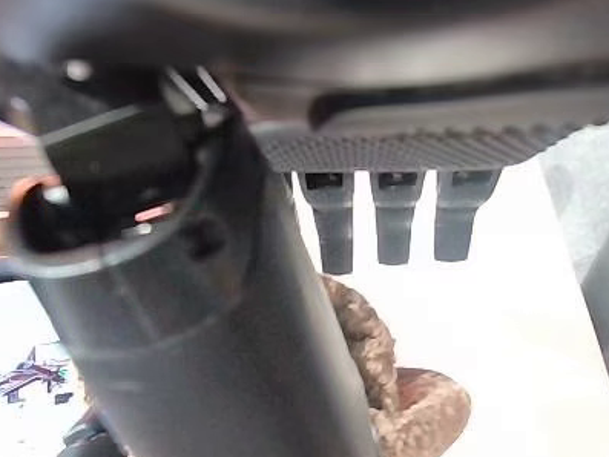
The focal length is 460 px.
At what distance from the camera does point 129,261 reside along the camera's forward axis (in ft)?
0.166

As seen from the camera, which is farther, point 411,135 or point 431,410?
point 431,410

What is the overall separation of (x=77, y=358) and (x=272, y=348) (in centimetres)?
2.4

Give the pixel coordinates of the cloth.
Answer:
[401,405]

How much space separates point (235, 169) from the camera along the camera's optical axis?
0.057 meters

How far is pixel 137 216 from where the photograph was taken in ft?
0.193

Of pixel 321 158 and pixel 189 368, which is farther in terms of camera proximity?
pixel 321 158

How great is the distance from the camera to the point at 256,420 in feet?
0.198

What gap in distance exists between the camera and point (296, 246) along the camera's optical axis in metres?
0.066

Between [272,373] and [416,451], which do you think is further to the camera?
[416,451]

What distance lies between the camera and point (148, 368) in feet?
0.184

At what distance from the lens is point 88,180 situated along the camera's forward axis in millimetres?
57

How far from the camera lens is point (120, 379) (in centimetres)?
5.7

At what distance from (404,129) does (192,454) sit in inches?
2.03

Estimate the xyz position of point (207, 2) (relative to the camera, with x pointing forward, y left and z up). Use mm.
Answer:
(47, 8, 20)

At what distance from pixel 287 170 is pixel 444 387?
0.067 m

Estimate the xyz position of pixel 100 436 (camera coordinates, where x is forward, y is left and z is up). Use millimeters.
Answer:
(158, 70, -72)
